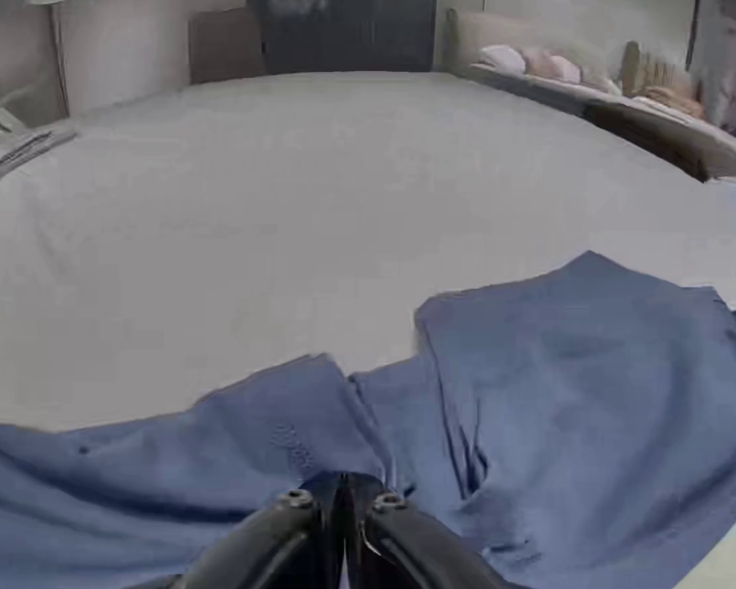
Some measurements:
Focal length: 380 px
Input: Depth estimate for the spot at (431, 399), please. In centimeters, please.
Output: roughly 15.4 cm
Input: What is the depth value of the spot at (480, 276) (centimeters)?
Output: roughly 22.9 cm
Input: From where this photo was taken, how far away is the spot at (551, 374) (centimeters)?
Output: roughly 16.8 cm
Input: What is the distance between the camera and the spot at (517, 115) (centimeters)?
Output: roughly 69.5 cm
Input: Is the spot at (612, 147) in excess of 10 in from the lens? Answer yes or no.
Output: yes
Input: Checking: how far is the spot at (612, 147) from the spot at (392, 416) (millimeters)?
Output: roughly 732 mm
